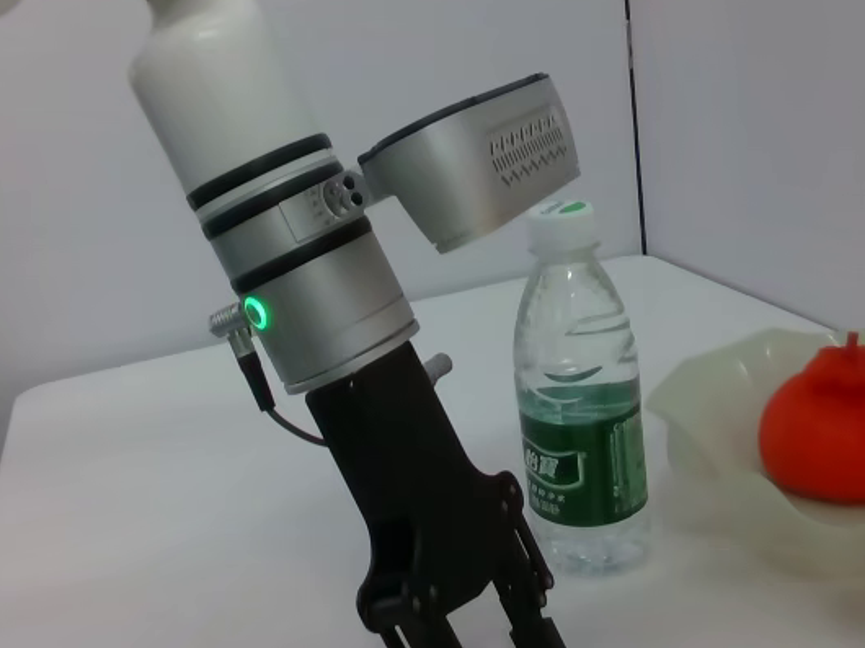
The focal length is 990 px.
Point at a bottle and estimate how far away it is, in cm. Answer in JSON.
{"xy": [576, 381], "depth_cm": 45.3}
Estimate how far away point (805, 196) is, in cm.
74.5
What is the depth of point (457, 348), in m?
0.805
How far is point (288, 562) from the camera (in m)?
0.526
